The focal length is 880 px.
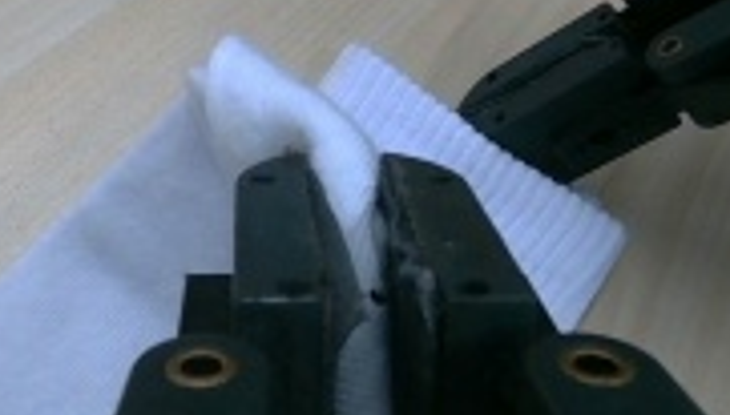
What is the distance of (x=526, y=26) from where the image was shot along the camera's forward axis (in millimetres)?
248

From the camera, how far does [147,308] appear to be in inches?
6.48

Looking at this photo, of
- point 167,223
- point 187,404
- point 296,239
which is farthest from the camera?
point 167,223

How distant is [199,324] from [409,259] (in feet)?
0.071

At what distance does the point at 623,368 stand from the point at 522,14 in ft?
0.630

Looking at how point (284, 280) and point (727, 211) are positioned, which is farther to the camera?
point (727, 211)

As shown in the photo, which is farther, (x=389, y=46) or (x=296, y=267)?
(x=389, y=46)

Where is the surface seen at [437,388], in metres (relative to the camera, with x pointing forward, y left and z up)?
(0.077, -0.006, -0.016)

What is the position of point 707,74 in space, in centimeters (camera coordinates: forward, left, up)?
(16.6, -6.2, 2.5)

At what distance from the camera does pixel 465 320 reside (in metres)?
0.076

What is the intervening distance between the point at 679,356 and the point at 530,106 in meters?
0.069

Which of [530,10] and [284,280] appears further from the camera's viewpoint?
[530,10]

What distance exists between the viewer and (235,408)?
0.065 metres

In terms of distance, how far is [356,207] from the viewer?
10.6 cm

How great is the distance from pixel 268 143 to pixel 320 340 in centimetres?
5.1

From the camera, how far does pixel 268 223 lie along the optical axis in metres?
0.091

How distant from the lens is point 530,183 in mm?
186

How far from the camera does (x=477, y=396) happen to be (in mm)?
77

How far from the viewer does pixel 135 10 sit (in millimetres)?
201

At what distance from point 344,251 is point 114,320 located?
0.079 metres

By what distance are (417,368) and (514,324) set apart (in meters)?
0.011

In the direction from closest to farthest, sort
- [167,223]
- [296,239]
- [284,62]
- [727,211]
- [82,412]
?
[296,239] → [82,412] → [167,223] → [284,62] → [727,211]

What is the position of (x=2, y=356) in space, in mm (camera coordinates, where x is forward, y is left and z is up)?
(150, 64, -27)
